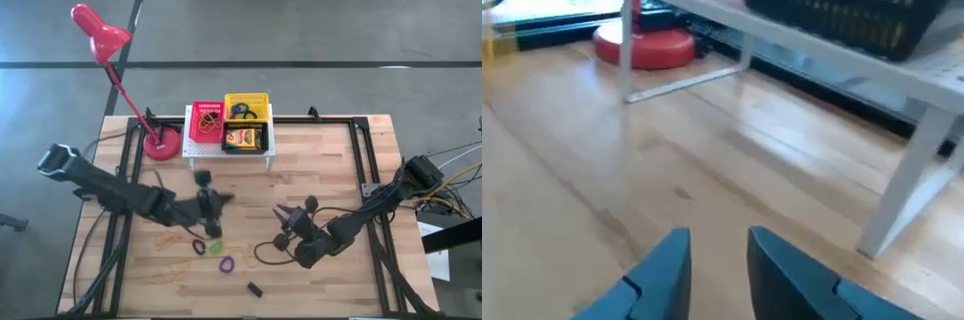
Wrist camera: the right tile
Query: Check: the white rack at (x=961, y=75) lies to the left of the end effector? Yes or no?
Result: no
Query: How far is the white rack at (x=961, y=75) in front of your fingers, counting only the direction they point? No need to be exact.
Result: approx. 14 centimetres
